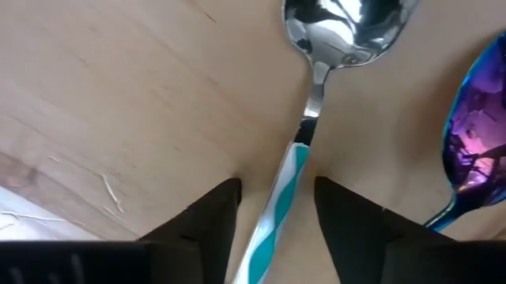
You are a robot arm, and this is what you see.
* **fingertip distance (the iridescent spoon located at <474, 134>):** 7.1 centimetres.
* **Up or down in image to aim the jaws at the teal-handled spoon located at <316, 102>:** Up.
